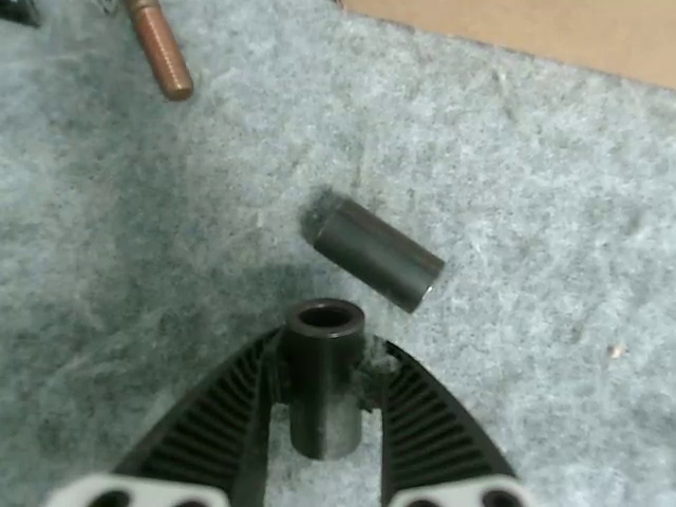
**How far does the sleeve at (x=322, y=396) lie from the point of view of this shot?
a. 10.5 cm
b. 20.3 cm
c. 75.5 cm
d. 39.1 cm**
a

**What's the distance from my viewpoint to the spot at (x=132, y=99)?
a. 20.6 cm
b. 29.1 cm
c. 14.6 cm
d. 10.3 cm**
c

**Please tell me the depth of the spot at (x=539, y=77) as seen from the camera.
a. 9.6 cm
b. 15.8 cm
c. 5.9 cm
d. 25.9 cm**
b

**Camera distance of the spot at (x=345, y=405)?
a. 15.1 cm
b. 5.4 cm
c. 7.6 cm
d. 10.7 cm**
d

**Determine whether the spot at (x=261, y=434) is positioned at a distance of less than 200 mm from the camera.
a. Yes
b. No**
a

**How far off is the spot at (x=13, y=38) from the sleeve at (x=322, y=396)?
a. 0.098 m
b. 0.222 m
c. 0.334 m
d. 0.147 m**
d

